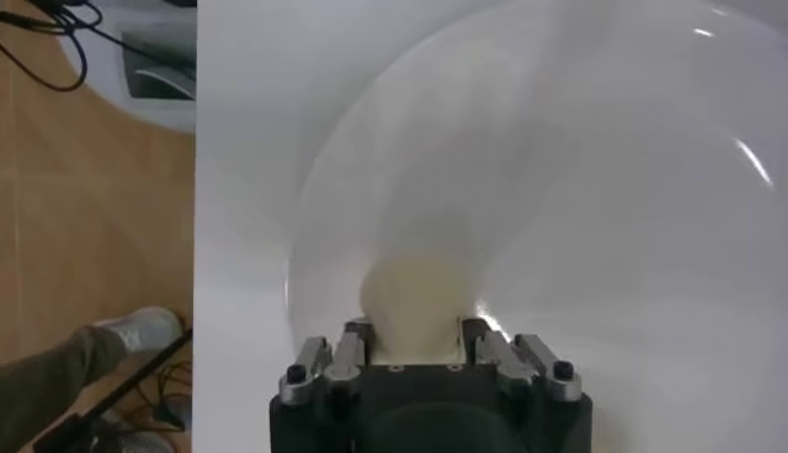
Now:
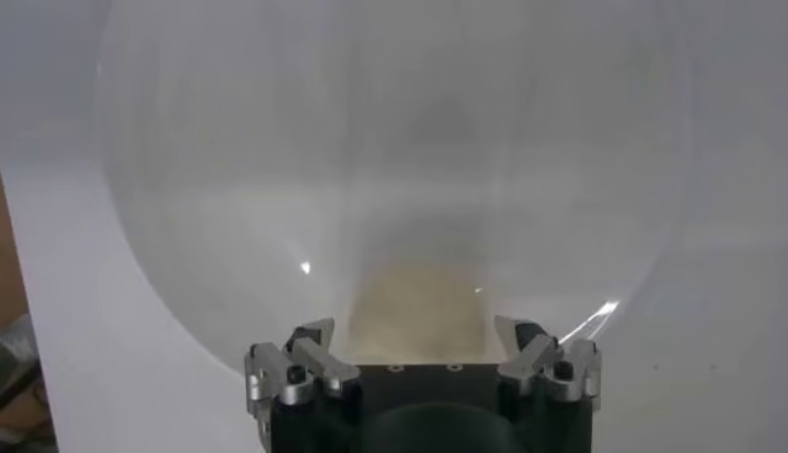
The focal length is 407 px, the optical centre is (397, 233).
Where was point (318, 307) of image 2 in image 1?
hidden
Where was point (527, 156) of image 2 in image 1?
[697, 330]
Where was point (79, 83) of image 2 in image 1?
[275, 200]
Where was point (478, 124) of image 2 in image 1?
[647, 290]
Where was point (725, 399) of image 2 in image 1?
out of view
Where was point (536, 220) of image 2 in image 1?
[696, 396]
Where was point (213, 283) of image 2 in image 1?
hidden
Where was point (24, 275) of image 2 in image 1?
[196, 353]
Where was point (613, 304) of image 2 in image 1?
out of view
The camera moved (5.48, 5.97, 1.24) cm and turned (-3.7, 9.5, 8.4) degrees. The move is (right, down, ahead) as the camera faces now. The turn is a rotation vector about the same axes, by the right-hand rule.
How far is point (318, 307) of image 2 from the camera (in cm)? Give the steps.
In image 1: hidden, so can't triangulate
Depth ≈ 24.4 cm
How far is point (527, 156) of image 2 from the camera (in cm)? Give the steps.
In image 1: (697, 330)
Lens distortion: small
With the camera's turn undone = (697, 330) rotated by (3.7, -9.5, -8.4) degrees = (609, 259)
Shift in y = 259 − 156 = 103 px
Pixels from centre = 259 − 233 = 26 px
Depth = (focal length × move down − pixels from centre × move ahead) ÷ shift = (407 × 5.97 − 26 × 1.24) ÷ 103 = (2429.79 − 32.24) ÷ 103 = 2397.55 ÷ 103 = 23.3 cm
